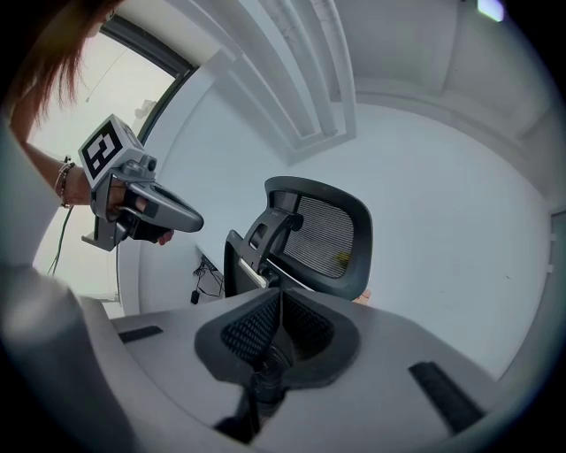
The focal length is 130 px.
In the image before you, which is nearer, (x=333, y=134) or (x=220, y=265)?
(x=220, y=265)

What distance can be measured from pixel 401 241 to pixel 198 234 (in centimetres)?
135.4

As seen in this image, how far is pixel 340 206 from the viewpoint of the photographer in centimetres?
20.6

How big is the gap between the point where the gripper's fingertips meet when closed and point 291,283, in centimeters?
12.8

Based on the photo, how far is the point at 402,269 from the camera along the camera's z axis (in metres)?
0.700

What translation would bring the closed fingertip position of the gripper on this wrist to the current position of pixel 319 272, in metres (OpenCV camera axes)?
(0.073, 0.035, 0.124)

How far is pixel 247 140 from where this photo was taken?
33.78 inches

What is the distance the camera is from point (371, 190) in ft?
2.855

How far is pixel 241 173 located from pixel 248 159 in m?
0.129

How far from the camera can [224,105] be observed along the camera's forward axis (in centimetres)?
62.0

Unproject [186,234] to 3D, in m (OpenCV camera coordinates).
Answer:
(-0.596, 0.062, 0.715)

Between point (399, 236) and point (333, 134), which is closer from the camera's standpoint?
point (399, 236)

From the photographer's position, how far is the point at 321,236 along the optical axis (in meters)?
0.242

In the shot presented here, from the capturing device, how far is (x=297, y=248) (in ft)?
0.858

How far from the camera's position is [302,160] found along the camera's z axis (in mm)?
1172

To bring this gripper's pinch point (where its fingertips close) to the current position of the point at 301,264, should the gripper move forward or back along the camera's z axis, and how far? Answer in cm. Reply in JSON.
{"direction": "forward", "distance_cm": 14.1}

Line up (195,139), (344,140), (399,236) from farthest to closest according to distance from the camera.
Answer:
(344,140) > (399,236) > (195,139)

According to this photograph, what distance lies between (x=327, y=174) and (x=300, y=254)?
3.208 feet

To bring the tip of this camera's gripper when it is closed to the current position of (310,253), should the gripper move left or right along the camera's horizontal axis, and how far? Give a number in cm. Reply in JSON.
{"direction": "right", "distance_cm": 6.0}

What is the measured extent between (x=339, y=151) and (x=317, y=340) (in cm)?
127.1

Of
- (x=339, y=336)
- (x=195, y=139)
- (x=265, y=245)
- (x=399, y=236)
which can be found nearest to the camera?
(x=339, y=336)

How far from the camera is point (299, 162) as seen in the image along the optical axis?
118.1 centimetres

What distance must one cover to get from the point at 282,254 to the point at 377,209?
0.899 m

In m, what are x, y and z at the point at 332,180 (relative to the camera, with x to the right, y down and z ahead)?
(0.397, -0.357, 1.020)

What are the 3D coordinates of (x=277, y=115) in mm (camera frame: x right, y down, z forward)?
(-53, -974, 993)

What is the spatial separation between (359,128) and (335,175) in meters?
0.539

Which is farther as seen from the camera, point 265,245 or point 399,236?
point 399,236
